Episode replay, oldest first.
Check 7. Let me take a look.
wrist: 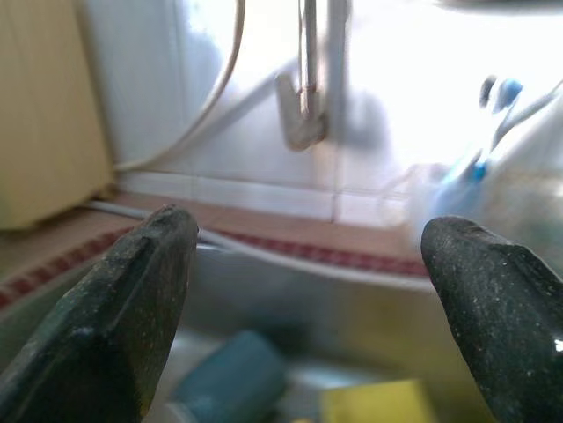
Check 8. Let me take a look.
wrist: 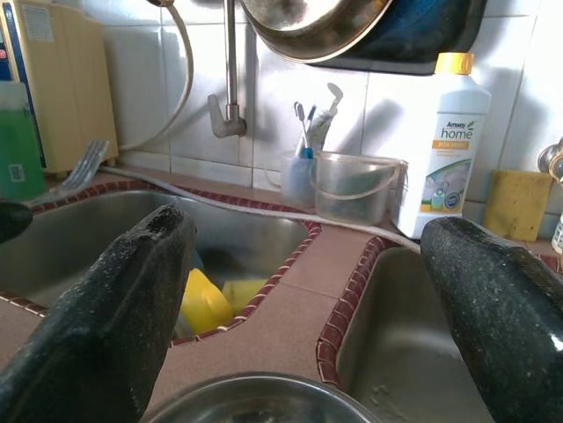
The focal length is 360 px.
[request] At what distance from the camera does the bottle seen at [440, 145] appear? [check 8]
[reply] 16.2 inches
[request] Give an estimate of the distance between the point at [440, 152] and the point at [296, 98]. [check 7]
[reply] 6.0 inches
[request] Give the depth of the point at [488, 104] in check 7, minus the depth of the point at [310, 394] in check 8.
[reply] 1.9 inches
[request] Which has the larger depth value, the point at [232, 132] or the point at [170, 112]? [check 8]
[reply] the point at [170, 112]
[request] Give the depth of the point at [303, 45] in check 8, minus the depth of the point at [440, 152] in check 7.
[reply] 5.4 inches
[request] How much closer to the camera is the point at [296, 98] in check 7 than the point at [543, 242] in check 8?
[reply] 5.9 inches
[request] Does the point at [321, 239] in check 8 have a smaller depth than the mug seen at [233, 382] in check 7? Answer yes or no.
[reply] no
